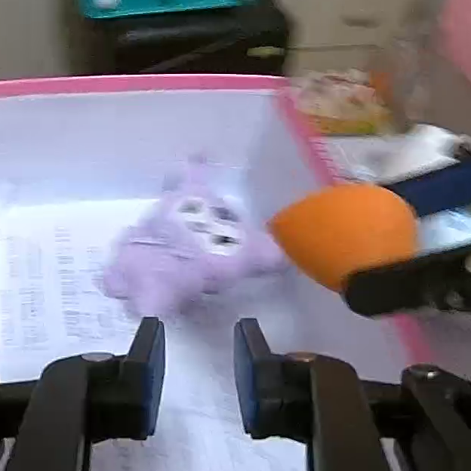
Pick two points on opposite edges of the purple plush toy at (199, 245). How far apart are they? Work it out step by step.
Physical size ≈ 9.4 cm
Edge pixels: (129, 306), (237, 213)
Size in pixels = √((237 − 129)² + (306 − 213)²) = 143 px
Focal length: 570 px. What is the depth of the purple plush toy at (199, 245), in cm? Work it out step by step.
Distance from the camera = focal length × physical size ÷ size in pixels = 570 × 9.4 ÷ 143 = 37.5 cm
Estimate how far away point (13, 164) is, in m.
0.371
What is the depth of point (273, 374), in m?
0.104
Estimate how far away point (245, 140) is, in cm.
39.8
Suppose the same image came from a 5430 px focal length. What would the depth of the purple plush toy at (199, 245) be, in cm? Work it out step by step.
Distance from the camera = focal length × physical size ÷ size in pixels = 5430 × 9.4 ÷ 143 = 356.9 cm
